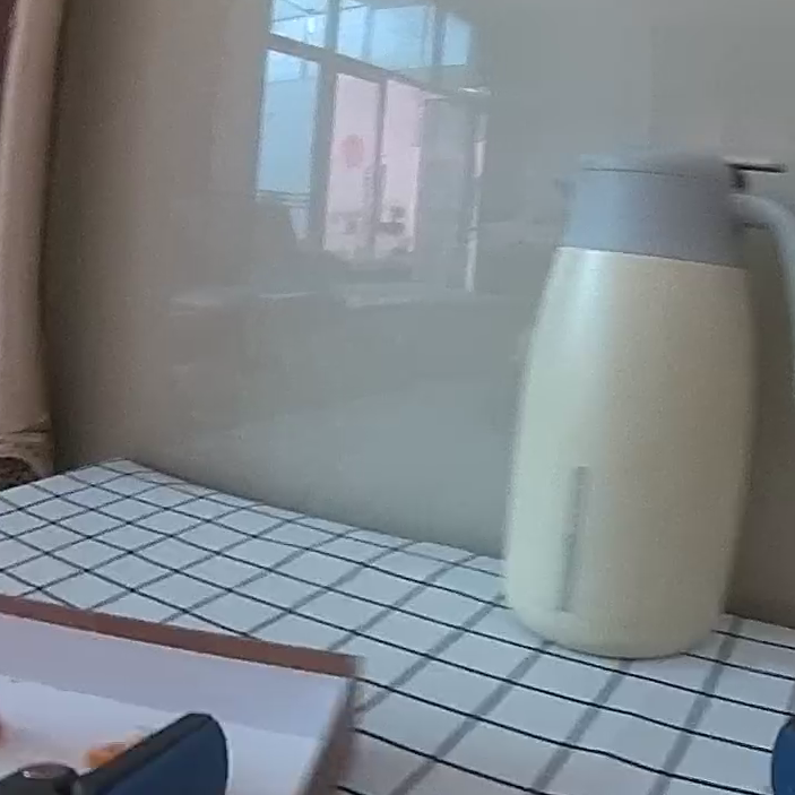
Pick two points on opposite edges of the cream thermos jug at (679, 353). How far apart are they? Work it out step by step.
Real span ≈ 26.6 cm
Endpoints: (636, 656), (707, 157)
Span in the image = √((707 - 636)² + (656 - 157)²) = 504 px
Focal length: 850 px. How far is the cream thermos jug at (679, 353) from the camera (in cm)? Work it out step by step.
Depth = focal length × real span / span in the image = 850 × 26.6 / 504 = 44.9 cm
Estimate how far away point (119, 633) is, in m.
0.349
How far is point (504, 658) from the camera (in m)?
0.449
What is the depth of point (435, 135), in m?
0.546
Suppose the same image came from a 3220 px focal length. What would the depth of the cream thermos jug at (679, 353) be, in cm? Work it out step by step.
Depth = focal length × real span / span in the image = 3220 × 26.6 / 504 = 169.9 cm
